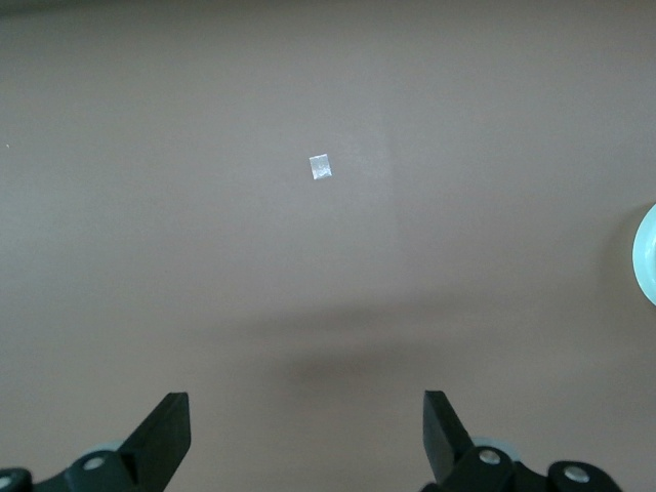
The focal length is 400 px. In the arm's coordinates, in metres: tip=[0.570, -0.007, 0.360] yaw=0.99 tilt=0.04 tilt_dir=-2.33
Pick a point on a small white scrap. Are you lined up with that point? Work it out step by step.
Small white scrap: at (320, 163)
Where the gripper would land: (335, 275)
Offset right in the image ≈ -0.017 m
Offset up in the image ≈ 0.147 m
Image right, in the arm's axes = (cos(yaw), sin(yaw)) = (cos(0.99), sin(0.99)) = (0.549, 0.836)
Image up, in the arm's axes = (-sin(yaw), cos(yaw)) = (-0.836, 0.549)
Move = offset right × image right + offset up × image up = -0.017 × (0.549, 0.836) + 0.147 × (-0.836, 0.549) = (-0.132, 0.066) m
Goal = tip + move = (0.570, -0.007) + (-0.132, 0.066) = (0.438, 0.059) m
Distance to move = √((-0.132)² + 0.066²) = 0.148 m
Lined up (within 0.02 m)? 0.148 ≥ 0.02, so no
